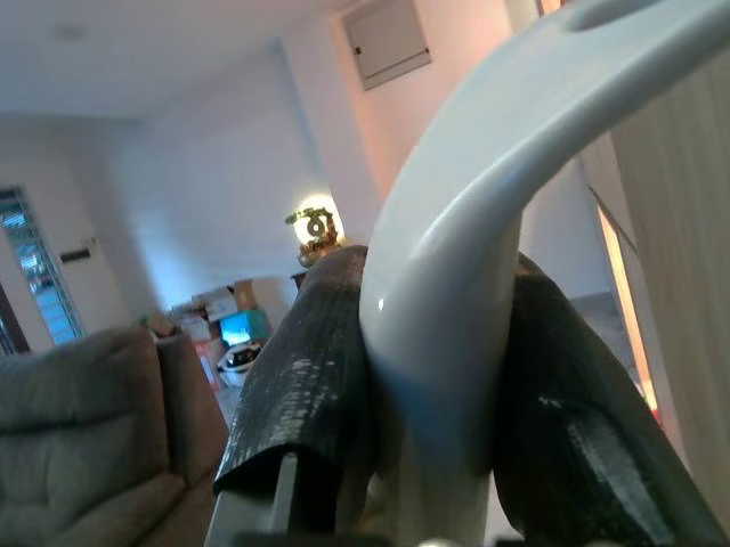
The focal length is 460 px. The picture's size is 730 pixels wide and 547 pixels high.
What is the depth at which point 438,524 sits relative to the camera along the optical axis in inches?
2.91

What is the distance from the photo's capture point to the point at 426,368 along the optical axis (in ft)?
0.194

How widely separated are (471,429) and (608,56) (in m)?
0.064

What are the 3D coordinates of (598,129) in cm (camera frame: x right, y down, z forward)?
(4.0, -2.4, 7.9)

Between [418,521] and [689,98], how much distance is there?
0.793 metres

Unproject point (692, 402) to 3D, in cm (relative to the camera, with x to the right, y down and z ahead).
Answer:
(55.3, 22.6, 77.6)

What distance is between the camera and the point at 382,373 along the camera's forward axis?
63 millimetres

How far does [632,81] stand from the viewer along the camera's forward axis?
73 millimetres

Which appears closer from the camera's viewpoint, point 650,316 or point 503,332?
point 503,332

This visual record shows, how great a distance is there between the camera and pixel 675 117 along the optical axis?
673 millimetres

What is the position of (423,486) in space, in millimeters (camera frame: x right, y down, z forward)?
(9, 33, 71)

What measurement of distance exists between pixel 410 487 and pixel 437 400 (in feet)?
0.066

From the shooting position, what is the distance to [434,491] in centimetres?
7.1

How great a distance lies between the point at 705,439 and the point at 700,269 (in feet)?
0.986

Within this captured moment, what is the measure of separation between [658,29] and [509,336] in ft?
0.176

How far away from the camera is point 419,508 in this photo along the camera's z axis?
0.240 feet

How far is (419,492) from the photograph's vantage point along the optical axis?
2.81 inches

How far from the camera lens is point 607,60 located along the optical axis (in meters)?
0.076
